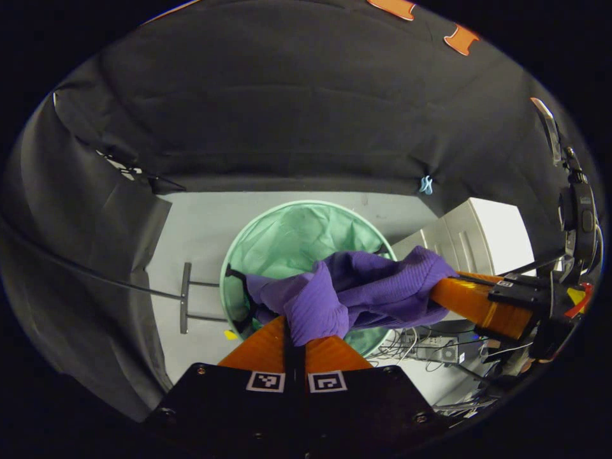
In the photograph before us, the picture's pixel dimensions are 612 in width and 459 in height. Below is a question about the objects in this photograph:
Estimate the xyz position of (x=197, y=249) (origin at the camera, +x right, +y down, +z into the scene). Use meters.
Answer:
(-0.409, 0.085, 0.692)

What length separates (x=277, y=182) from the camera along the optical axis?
85.2cm

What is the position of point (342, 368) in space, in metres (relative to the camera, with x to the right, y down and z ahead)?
(0.018, 0.077, 0.077)

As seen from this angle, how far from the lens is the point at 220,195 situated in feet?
2.67

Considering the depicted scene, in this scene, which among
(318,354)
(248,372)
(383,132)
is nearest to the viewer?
(248,372)

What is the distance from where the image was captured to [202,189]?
79.1 cm

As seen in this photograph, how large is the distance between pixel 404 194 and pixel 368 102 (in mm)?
687

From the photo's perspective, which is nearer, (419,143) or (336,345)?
(336,345)

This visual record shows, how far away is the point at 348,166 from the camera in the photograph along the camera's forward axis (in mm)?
829

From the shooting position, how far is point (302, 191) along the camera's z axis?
0.93 meters

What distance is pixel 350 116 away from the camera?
0.57 m

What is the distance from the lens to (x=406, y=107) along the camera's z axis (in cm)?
49.6

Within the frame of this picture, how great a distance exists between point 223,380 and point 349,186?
0.99m

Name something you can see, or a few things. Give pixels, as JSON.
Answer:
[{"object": "round mint-green mesh laundry hamper", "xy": [280, 236]}, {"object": "purple ribbed knit garment", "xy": [350, 290]}]

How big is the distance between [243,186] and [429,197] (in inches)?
40.89

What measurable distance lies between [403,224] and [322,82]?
867 millimetres

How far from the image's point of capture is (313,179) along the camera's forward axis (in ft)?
2.87

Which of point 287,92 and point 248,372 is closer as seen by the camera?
point 248,372
